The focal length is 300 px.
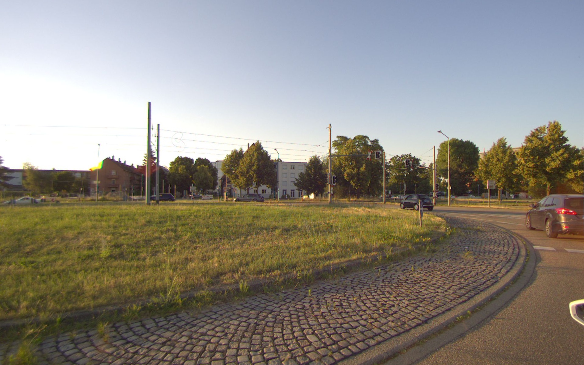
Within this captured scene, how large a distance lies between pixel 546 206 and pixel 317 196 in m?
58.5

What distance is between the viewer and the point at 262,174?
61.2 meters

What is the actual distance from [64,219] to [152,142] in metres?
19.0

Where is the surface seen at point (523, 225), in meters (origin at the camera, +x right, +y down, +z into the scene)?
(10.01, 1.73, 13.10)

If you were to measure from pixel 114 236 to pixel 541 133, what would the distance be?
4335 centimetres

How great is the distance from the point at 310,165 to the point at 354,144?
14826 millimetres

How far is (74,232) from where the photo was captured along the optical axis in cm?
770

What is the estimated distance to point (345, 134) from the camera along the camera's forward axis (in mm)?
64385

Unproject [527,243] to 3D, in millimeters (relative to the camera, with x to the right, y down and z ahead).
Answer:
(6834, 1640, 8764)

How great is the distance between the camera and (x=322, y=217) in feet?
40.4

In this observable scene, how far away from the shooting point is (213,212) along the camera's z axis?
1400cm

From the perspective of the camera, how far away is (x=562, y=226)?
9354mm

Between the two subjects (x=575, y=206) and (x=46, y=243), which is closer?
(x=46, y=243)

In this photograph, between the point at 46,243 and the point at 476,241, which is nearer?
the point at 46,243

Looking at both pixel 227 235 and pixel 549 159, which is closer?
pixel 227 235

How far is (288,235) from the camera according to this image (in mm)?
8195

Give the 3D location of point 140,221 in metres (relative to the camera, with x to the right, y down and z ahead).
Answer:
(-5.03, 1.16, 9.77)

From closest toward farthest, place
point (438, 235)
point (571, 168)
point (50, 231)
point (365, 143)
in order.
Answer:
point (50, 231) < point (438, 235) < point (571, 168) < point (365, 143)

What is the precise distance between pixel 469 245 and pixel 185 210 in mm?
11514

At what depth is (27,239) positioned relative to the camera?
6.66 meters

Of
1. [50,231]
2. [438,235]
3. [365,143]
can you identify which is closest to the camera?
[50,231]

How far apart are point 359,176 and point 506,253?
48472mm

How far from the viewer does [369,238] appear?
734 centimetres
